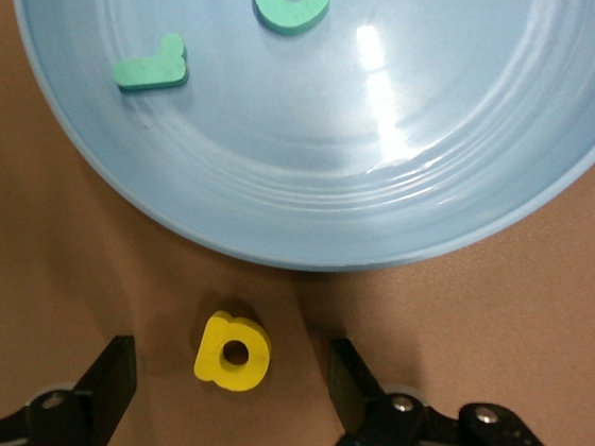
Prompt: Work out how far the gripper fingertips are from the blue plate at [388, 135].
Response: Around 4.0 inches.

